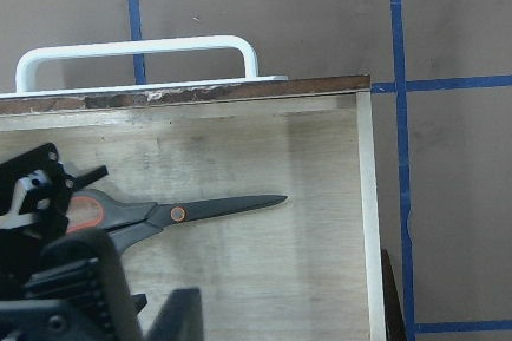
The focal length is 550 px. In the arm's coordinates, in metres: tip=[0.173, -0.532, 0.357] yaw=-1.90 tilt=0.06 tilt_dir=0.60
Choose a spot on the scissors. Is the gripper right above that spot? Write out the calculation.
Scissors: pixel (129, 224)
Spot straight below the gripper: (359, 165)
Gap right in the image ≈ -0.172 m
Gap up in the image ≈ -0.048 m
Image right, in the arm's axes = (cos(yaw), sin(yaw)) = (cos(-1.90), sin(-1.90)) = (-0.323, -0.946)
Image up, in the arm's axes = (-sin(yaw), cos(yaw)) = (0.946, -0.323)
Move = gap right × image right + gap up × image up = -0.172 × (-0.323, -0.946) + (-0.048) × (0.946, -0.323) = (0.010, 0.178) m
Target = tip + move = (0.173, -0.532) + (0.010, 0.178) = (0.183, -0.354) m
Distance to move = √(0.010² + 0.178²) = 0.178 m
Lined up (within 0.02 m)? 0.178 ≥ 0.02, so no
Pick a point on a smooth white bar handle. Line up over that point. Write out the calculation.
Smooth white bar handle: pixel (27, 66)
Spot straight below the gripper: (359, 165)
Gap right in the image ≈ -0.230 m
Gap up in the image ≈ 0.070 m
Image right, in the arm's axes = (cos(yaw), sin(yaw)) = (cos(-1.90), sin(-1.90)) = (-0.323, -0.946)
Image up, in the arm's axes = (-sin(yaw), cos(yaw)) = (0.946, -0.323)
Move = gap right × image right + gap up × image up = -0.230 × (-0.323, -0.946) + 0.070 × (0.946, -0.323) = (0.141, 0.195) m
Target = tip + move = (0.173, -0.532) + (0.141, 0.195) = (0.314, -0.337) m
Distance to move = √(0.141² + 0.195²) = 0.241 m
Already lined up (within 0.02 m)? 0.241 ≥ 0.02, so no
